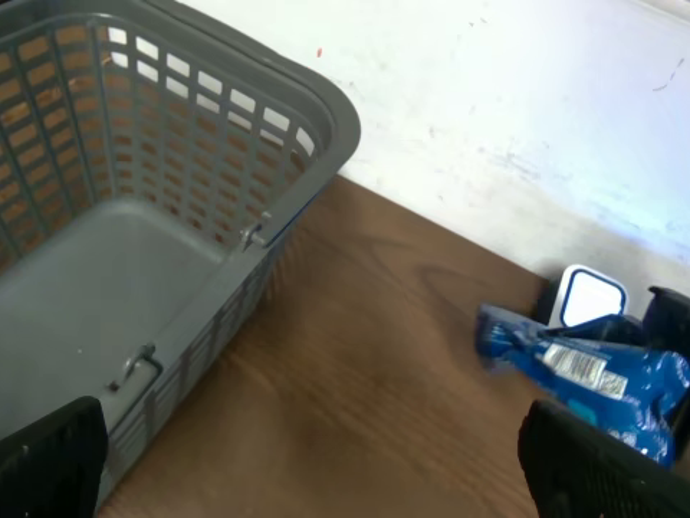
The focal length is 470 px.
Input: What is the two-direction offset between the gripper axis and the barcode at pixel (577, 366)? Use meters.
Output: right by 0.149 meters and down by 0.095 meters
